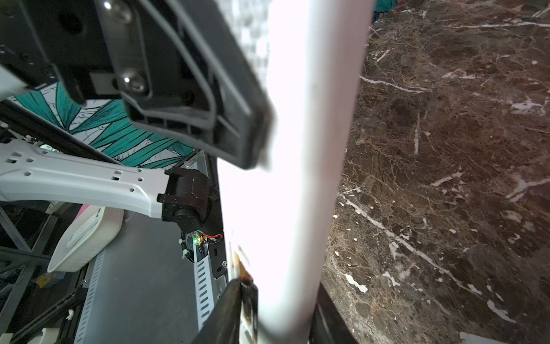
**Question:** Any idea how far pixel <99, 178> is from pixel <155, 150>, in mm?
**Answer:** 368

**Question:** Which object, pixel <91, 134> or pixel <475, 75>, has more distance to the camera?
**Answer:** pixel <91, 134>

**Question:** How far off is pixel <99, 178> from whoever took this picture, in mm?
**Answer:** 270

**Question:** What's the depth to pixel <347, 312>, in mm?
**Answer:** 252

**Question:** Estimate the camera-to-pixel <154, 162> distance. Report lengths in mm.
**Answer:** 628

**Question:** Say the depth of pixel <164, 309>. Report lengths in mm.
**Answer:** 386

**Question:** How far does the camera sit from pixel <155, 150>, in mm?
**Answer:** 607

